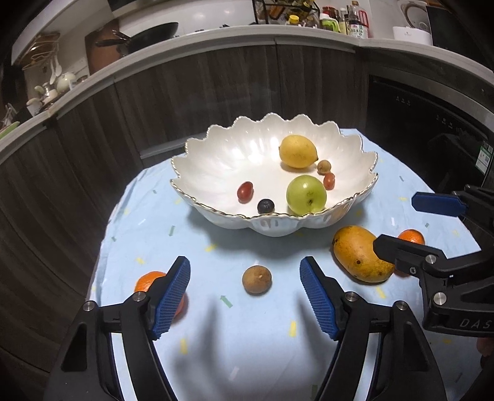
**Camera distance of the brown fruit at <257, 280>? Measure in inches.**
6.1 in

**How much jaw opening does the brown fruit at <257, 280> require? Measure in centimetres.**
2.7 cm

